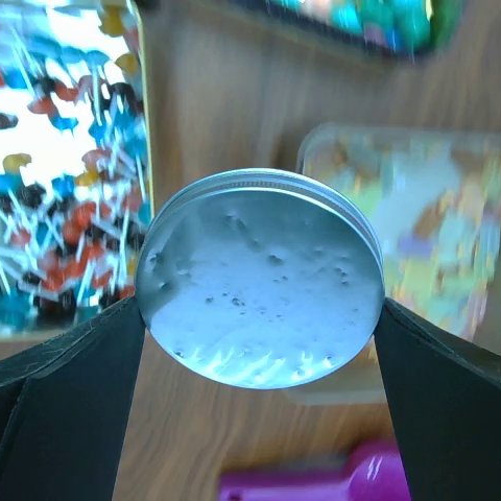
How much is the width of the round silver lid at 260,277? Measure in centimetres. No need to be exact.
8 cm
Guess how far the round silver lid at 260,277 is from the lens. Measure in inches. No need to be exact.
5 in
